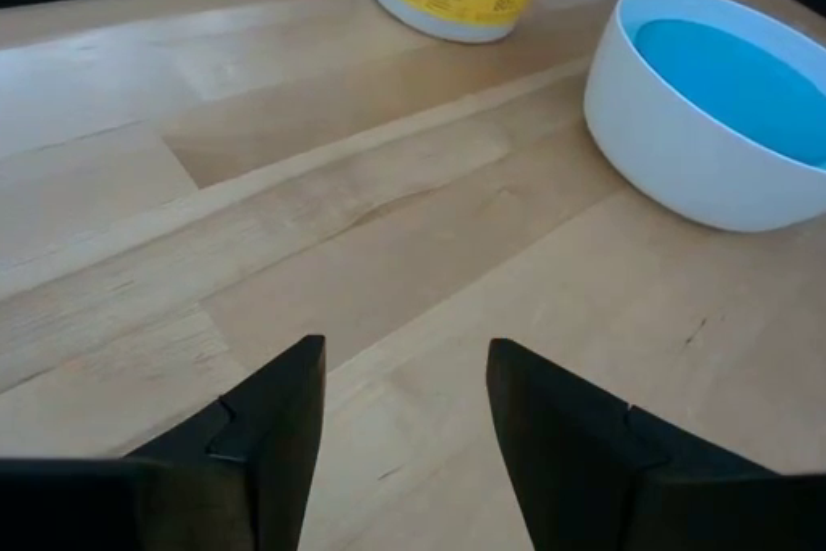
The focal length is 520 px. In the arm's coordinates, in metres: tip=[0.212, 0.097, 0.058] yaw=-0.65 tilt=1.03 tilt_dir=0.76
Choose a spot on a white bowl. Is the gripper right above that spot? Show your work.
White bowl: at (701, 168)
Going straight down, the gripper lands at: (335, 455)
Offset right in the picture ≈ 0.158 m
Offset up in the picture ≈ 0.128 m
Picture right, in the arm's axes = (cos(yaw), sin(yaw)) = (cos(-0.65), sin(-0.65)) = (0.796, -0.605)
Picture up, in the arm's axes = (-sin(yaw), cos(yaw)) = (0.605, 0.796)
Move = offset right × picture right + offset up × picture up = 0.158 × (0.796, -0.605) + 0.128 × (0.605, 0.796) = (0.203, 0.006) m
New position = tip + move = (0.212, 0.097) + (0.203, 0.006) = (0.415, 0.103) m
Distance to move = √(0.203² + 0.006²) = 0.203 m
Lined up (within 0.02 m)? 0.203 ≥ 0.02, so no
